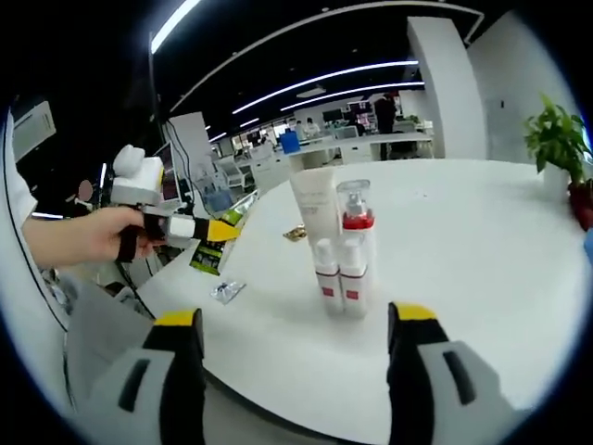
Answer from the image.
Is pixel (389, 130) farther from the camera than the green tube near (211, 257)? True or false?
True
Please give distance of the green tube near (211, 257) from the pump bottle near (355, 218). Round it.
~18 centimetres
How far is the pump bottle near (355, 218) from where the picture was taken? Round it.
~21 centimetres
